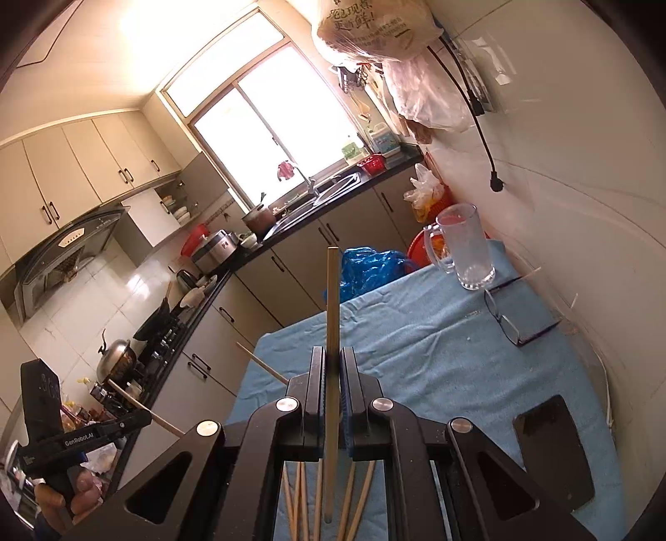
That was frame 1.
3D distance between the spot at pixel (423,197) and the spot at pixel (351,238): 53 cm.
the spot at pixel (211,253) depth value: 160 cm.
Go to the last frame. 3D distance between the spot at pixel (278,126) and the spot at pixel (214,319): 149 cm.
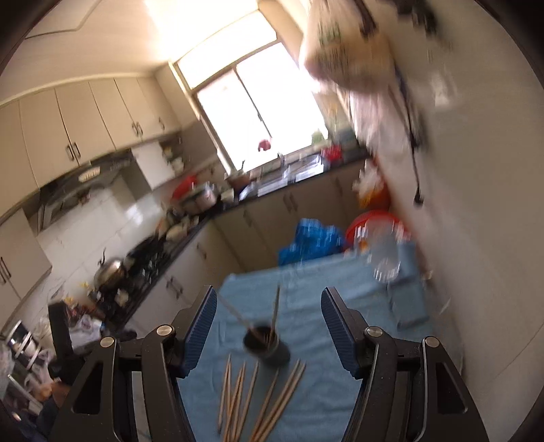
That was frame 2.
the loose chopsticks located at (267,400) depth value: 36 cm.
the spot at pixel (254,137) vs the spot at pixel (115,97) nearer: The spot at pixel (115,97).
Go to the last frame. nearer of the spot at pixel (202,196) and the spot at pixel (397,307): The spot at pixel (397,307).
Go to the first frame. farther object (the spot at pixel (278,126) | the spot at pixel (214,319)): The spot at pixel (278,126).
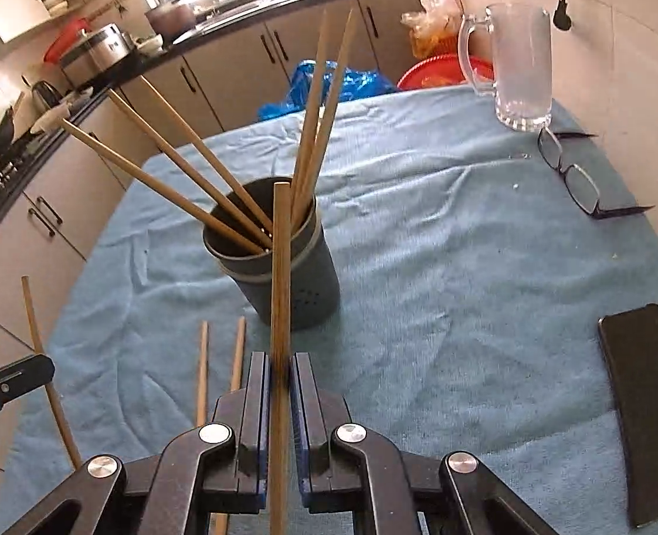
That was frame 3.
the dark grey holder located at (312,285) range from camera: 26 cm.
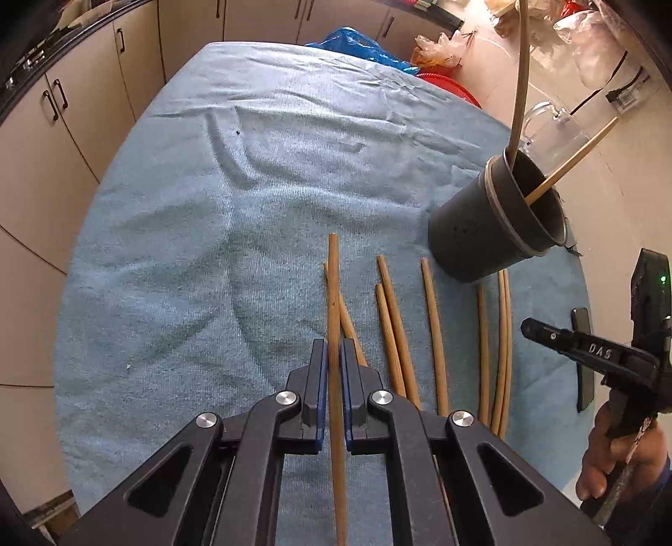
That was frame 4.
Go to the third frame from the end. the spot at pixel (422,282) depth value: 43 cm.
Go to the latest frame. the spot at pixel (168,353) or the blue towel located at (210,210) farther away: The blue towel located at (210,210).
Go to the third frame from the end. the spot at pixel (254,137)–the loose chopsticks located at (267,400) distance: 210 cm.
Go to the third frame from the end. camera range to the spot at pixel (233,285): 83 cm.
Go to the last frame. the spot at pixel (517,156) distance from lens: 14 cm.
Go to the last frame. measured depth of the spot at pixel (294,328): 16 cm.
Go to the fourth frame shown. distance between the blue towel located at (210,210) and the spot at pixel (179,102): 16 cm.
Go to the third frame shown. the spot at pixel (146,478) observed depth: 6 cm.
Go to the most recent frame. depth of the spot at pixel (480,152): 30 cm.
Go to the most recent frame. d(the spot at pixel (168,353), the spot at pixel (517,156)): 28 cm.
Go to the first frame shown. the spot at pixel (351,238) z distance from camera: 150 cm.
